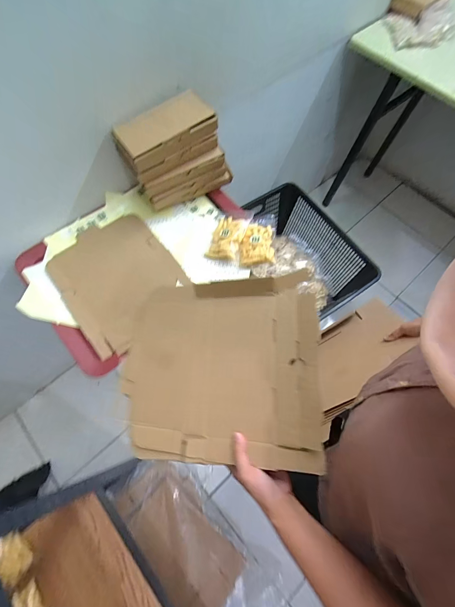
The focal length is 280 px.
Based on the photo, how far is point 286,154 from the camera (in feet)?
4.333

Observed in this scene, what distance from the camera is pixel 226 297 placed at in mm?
428

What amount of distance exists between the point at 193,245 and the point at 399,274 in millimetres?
1407

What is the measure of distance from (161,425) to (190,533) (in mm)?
687

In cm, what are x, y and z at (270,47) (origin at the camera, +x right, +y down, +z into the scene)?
(9.8, -57.9, 63.2)

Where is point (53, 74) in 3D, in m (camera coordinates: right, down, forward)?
(-0.289, -0.382, 0.466)

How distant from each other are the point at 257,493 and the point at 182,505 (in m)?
0.656

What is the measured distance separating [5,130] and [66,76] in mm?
182

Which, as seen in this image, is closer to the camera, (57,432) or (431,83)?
(431,83)

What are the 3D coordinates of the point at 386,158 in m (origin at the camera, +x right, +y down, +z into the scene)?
(0.885, -0.808, 1.558)

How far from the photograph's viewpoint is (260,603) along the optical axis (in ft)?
2.803

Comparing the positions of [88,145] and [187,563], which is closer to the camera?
[88,145]

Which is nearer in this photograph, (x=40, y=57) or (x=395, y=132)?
(x=40, y=57)

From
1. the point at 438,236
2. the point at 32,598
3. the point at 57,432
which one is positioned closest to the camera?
the point at 32,598

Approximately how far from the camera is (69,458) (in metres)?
1.109

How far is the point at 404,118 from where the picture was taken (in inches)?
52.99

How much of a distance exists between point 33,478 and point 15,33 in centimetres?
121.2

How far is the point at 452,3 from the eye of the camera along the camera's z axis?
81.4 centimetres

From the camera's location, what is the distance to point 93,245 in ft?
2.246

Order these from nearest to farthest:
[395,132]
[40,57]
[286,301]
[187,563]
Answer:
[286,301], [40,57], [187,563], [395,132]

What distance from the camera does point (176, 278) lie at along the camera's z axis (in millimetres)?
650

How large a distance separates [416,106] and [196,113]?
132.4 cm

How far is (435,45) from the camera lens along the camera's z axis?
860 mm
